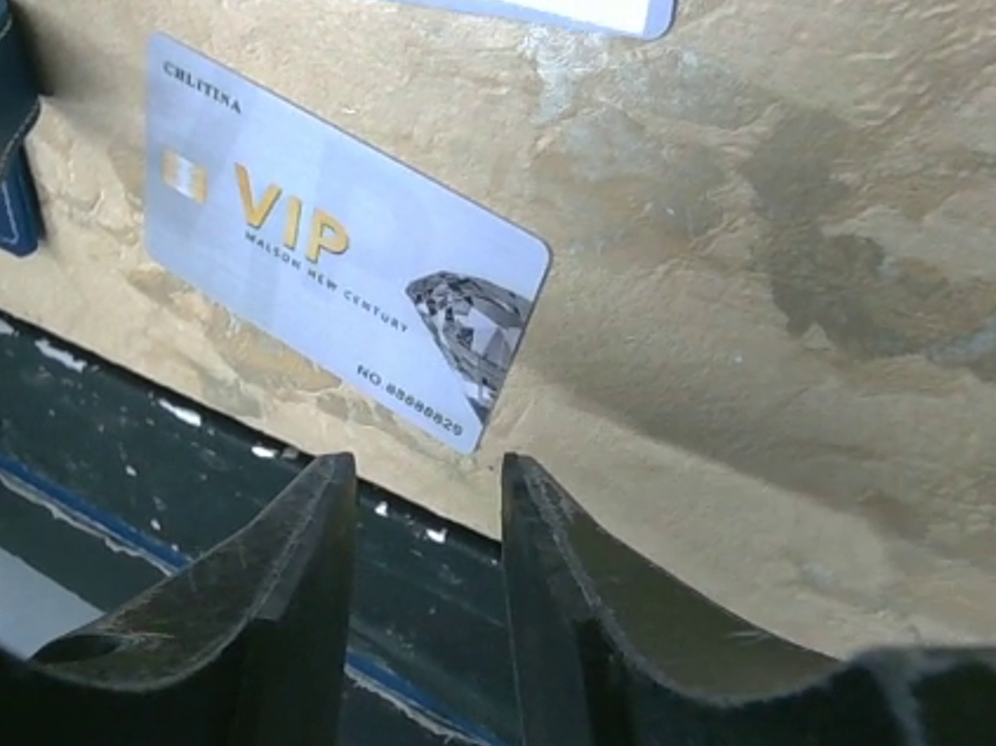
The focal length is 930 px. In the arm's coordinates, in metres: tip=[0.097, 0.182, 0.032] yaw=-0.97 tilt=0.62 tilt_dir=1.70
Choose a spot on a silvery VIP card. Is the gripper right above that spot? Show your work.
Silvery VIP card: pixel (406, 290)
Spot straight below the gripper: (507, 390)
Error right in the image ~ -0.020 m
Error up in the image ~ 0.015 m
Image right, in the arm's axes = (cos(yaw), sin(yaw)) = (cos(-0.97), sin(-0.97)) = (0.565, -0.825)
Image up, in the arm's axes = (-sin(yaw), cos(yaw)) = (0.825, 0.565)
Move = error right * image right + error up * image up = -0.020 * (0.565, -0.825) + 0.015 * (0.825, 0.565) = (0.001, 0.025) m
New position = tip + move = (0.097, 0.182) + (0.001, 0.025) = (0.098, 0.207) m
Length of the move = sqrt(0.001**2 + 0.025**2) = 0.025 m
Lined up (within 0.02 m)? 0.025 >= 0.02, so no
